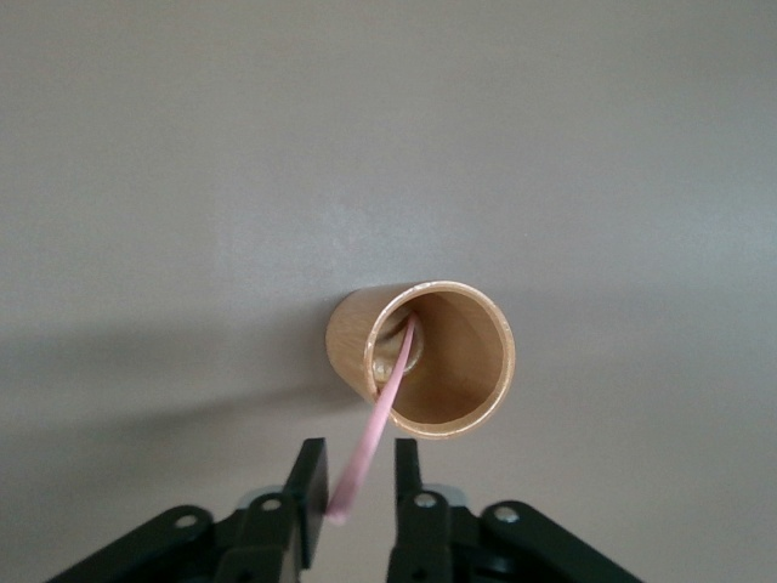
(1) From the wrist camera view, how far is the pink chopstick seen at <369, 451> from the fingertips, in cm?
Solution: 0.7
